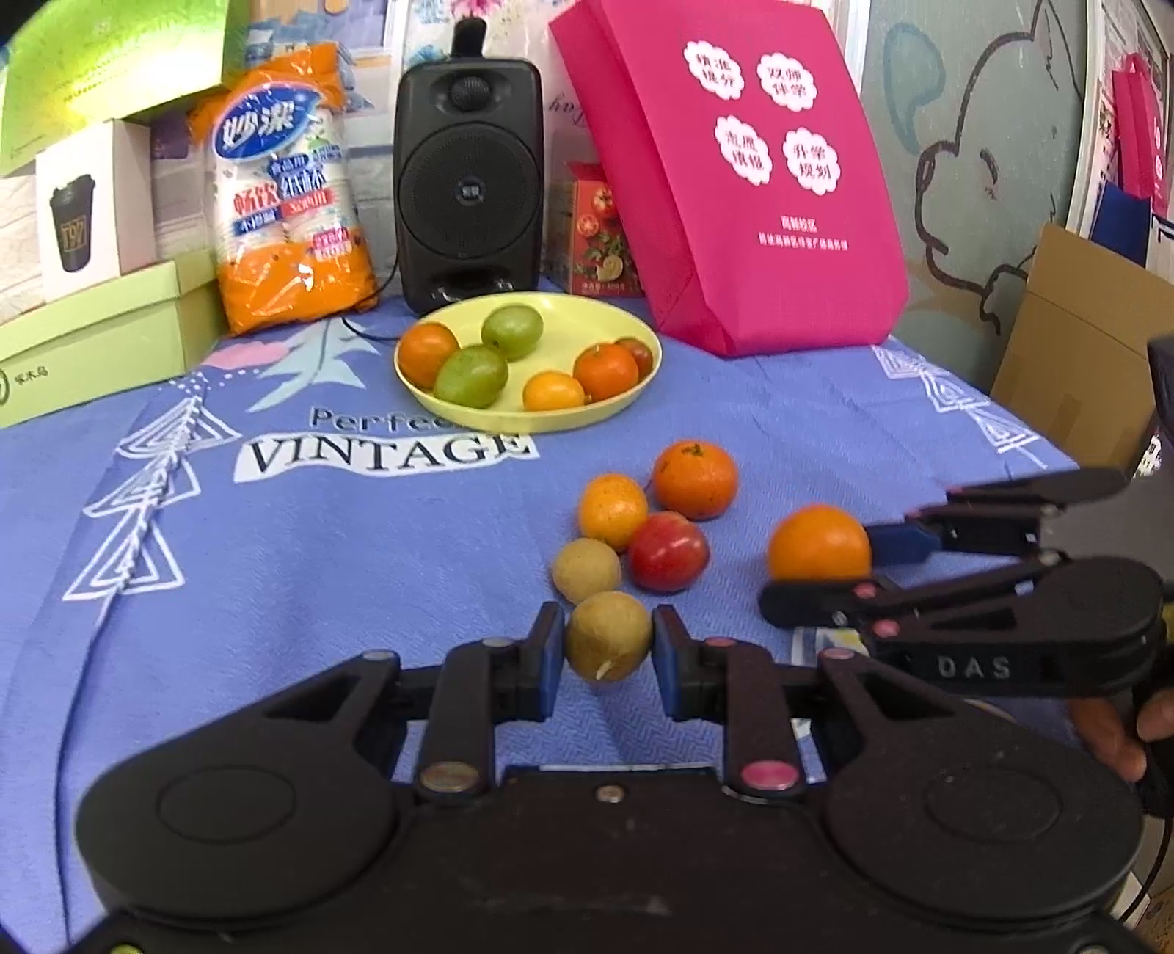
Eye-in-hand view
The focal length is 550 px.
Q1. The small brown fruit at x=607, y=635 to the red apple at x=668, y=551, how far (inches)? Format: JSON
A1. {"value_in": 2.8}

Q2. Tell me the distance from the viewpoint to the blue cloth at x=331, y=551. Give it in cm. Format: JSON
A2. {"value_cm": 21.2}

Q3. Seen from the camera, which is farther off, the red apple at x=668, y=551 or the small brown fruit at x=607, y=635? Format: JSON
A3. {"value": "red apple"}

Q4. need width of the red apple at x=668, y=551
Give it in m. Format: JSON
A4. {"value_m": 0.030}

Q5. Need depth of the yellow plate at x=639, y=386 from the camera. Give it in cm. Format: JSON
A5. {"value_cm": 32.7}

